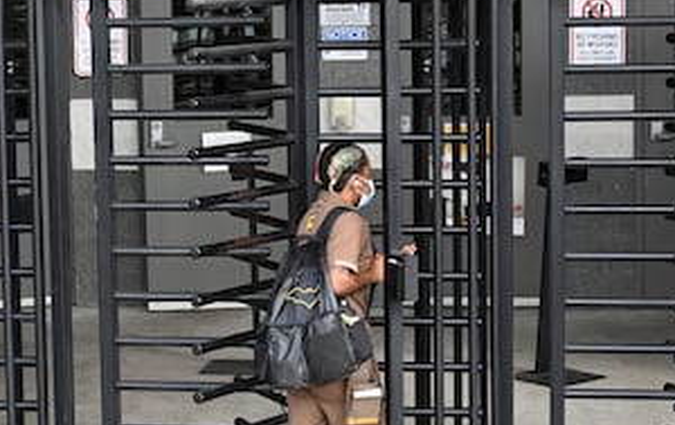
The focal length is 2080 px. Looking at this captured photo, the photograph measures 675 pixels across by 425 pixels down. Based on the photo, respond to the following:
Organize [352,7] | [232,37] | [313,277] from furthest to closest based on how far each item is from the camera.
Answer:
[352,7]
[232,37]
[313,277]

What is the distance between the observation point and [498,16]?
8070mm

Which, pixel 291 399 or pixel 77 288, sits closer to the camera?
pixel 291 399

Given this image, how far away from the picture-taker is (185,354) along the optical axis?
12367 mm

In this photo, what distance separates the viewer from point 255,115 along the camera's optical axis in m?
8.08

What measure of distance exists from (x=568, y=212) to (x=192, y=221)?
583 cm

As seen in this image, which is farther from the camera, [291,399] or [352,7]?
[352,7]

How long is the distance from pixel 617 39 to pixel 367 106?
1.66 meters

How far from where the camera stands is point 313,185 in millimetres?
8375

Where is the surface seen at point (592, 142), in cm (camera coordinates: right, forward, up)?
(164, 1339, 45)

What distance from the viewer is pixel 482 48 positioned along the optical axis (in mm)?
8078

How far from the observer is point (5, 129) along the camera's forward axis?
26.6 feet

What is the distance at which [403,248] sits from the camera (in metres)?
7.70

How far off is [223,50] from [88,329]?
5417mm

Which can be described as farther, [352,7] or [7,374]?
[352,7]

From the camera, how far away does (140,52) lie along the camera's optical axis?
13332mm

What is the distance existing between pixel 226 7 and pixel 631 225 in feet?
19.1

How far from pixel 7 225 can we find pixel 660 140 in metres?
5.88

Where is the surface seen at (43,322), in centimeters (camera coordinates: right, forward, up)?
(-120, 851, -45)

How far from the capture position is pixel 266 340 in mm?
7781

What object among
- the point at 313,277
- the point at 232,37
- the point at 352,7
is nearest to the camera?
the point at 313,277

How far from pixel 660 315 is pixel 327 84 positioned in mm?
2734

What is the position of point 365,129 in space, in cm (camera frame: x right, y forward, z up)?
(18, 1340, 54)
